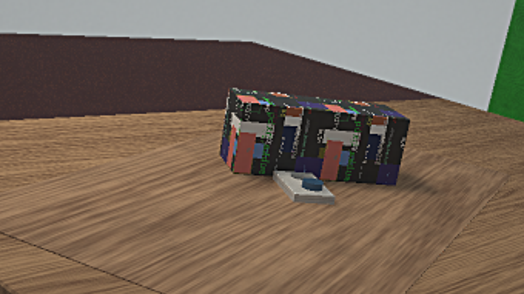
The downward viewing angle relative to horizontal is 14°.
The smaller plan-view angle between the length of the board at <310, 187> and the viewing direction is 18°.
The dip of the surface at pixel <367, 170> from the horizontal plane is 90°.
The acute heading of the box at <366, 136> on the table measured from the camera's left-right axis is 15°.
